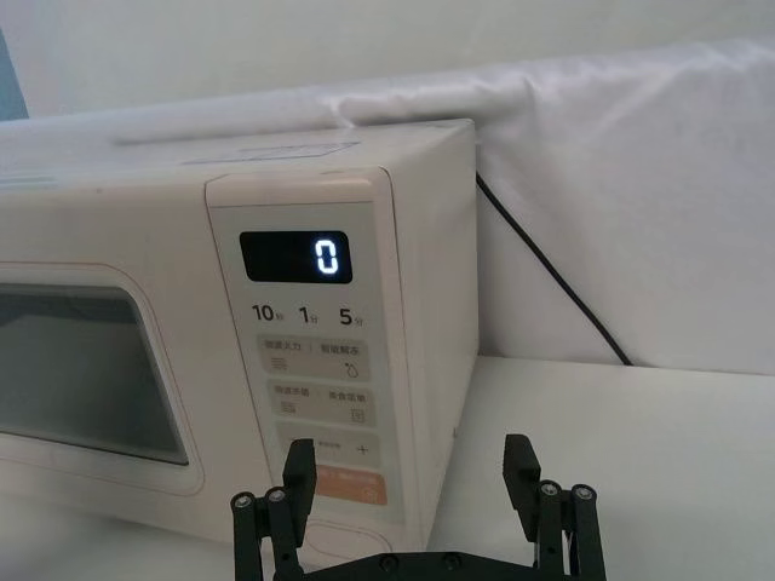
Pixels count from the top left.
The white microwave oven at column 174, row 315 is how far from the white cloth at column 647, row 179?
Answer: About 39.5 centimeters
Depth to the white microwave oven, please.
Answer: About 24.8 centimeters
